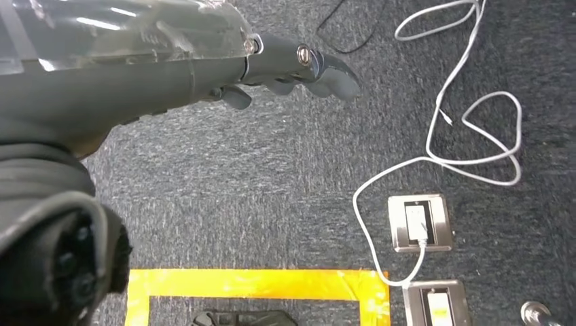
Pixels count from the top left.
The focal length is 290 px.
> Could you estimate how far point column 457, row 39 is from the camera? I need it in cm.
74.5
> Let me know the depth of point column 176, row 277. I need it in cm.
74.4
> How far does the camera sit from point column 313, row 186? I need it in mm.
722
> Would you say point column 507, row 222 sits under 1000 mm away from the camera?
yes
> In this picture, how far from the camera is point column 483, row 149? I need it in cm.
67.2
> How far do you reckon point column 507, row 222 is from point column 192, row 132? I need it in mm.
797
